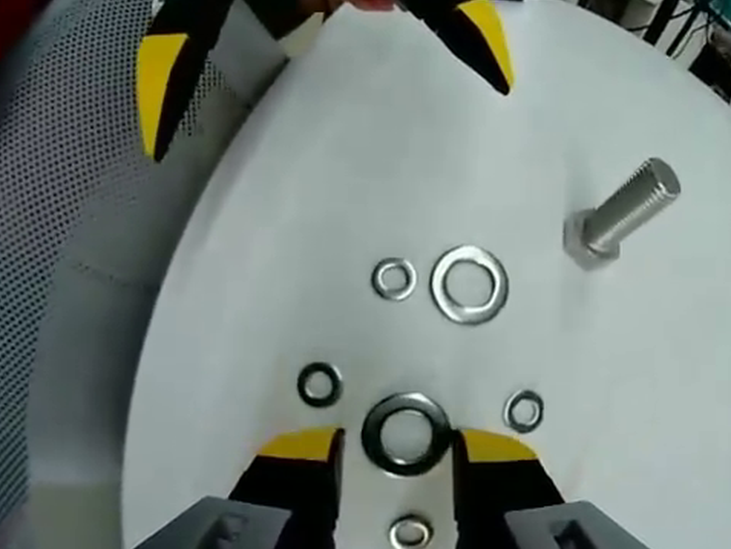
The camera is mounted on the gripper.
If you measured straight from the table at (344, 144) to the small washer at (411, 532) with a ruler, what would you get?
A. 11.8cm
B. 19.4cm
B

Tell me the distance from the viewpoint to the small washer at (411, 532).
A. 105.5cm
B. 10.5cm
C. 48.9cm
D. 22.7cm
B

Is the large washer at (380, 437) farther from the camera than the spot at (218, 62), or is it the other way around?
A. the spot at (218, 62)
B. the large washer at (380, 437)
A

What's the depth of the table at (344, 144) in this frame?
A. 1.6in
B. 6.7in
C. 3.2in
B

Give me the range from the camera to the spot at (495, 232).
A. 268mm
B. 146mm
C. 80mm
B

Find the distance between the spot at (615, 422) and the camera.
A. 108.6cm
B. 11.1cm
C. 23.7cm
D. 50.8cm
B

